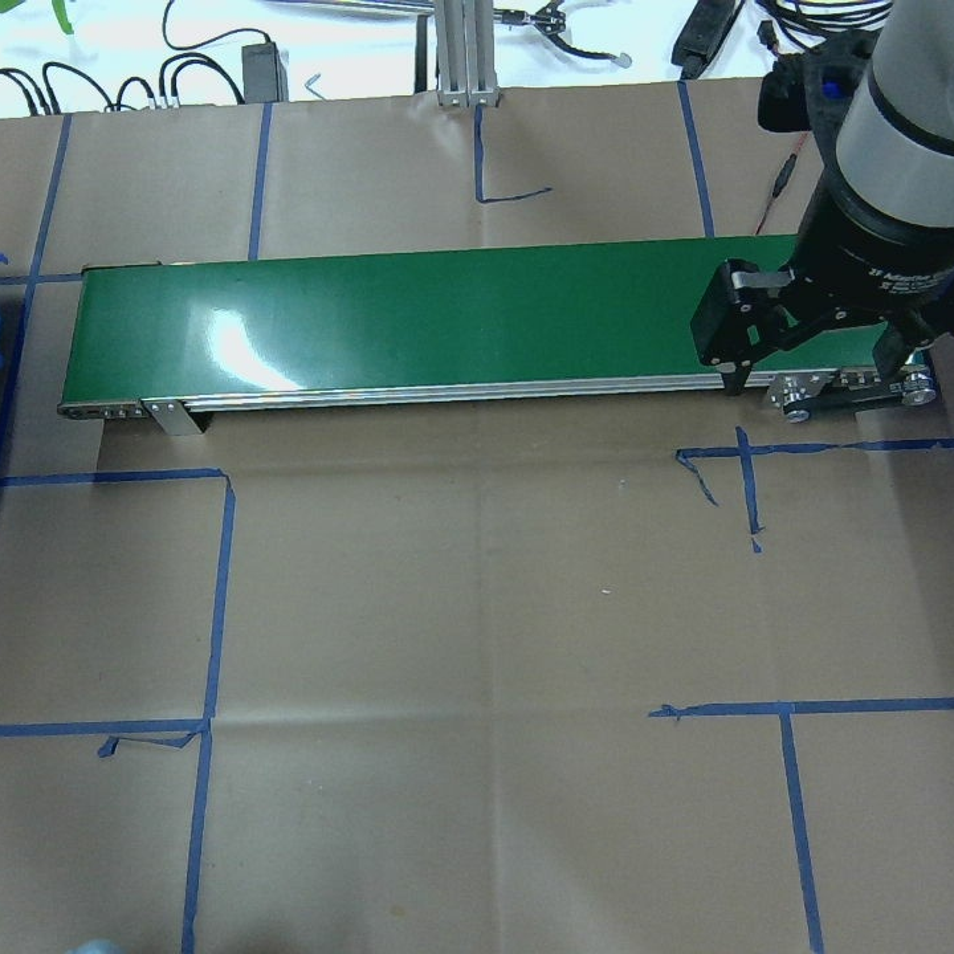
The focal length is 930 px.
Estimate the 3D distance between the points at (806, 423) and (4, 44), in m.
1.17
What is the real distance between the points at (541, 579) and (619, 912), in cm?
27.6
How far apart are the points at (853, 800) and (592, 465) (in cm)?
35.7
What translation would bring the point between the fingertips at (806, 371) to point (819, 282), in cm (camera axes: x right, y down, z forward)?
-3.6, -2.9, -11.4
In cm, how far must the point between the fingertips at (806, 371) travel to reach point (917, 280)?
14.5
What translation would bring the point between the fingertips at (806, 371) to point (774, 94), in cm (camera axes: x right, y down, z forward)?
-5.4, -12.2, -10.4
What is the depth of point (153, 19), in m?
1.28
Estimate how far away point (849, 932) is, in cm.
70.8
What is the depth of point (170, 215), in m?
1.04
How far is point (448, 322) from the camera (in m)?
0.87
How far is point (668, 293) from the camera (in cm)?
87.2
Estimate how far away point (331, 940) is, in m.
0.72
